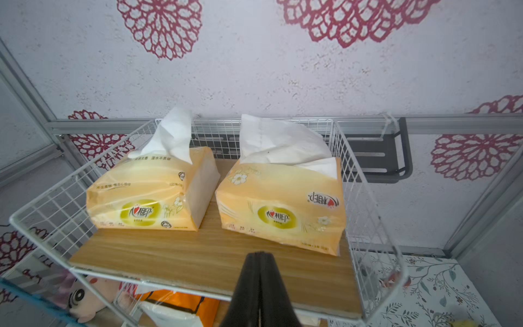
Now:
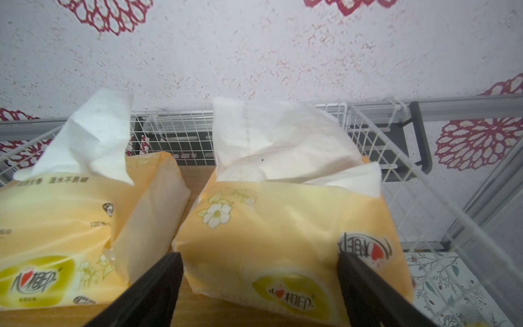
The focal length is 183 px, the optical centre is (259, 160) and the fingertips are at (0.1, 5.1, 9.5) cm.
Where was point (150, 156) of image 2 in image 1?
[199, 148]
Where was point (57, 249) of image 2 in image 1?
[151, 196]
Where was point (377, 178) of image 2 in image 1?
[334, 167]
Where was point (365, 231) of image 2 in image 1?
[325, 192]
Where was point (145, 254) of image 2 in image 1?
[197, 204]
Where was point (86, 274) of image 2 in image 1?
[167, 210]
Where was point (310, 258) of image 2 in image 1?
[290, 200]
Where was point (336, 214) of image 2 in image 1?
[308, 182]
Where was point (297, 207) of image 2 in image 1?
[285, 177]
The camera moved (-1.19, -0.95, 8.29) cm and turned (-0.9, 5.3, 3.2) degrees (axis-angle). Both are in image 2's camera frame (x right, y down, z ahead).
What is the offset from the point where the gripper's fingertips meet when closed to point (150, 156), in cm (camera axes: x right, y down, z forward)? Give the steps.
Match in image 1: (199, 148)
Lens distortion: small
Corrected for the turn = (199, 148) rotated by (0.9, -5.3, -3.2) degrees = (179, 149)
Disparity in x = 179 − 150 = 29 px
Pixels from centre = 179 − 259 = -80 px
Depth = (focal length × move right − pixels from centre × move ahead) / disparity = (183 × (-1.19) − (-80) × 8.29) / 29 = (-217.77 − (-663.2)) / 29 = 445.43 / 29 = 15.4 cm
Right of the camera = (x − centre x) × depth / focal length = (150 − 259) × 15.4 / 183 = -9.2 cm
Down from the camera = (y − centre y) × depth / focal length = (156 − 160) × 15.4 / 183 = -0.3 cm
Offset = (right, down, depth) − fingertips = (-9.2, -0.3, 15.4) − (0.1, 5.1, 9.5) = (-9.3, -5.4, 5.9) cm
If I closed now, would that point be between the fingertips? no
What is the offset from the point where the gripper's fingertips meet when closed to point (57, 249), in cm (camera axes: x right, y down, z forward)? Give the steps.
Match in image 1: (151, 196)
Lens distortion: small
Corrected for the turn = (151, 196) rotated by (0.9, -5.3, -3.2) degrees = (130, 202)
Disparity in x = 130 − 57 = 73 px
Pixels from centre = 130 − 259 = -129 px
Depth = (focal length × move right − pixels from centre × move ahead) / disparity = (183 × (-1.19) − (-129) × 8.29) / 73 = (-217.77 − (-1069.41)) / 73 = 851.64 / 73 = 11.7 cm
Right of the camera ≈ -13.0 cm
Down from the camera ≈ 5.3 cm
Offset = (right, down, depth) − fingertips = (-13.0, 5.3, 11.7) − (0.1, 5.1, 9.5) = (-13.1, 0.2, 2.2) cm
If I closed now, would that point be between the fingertips? no
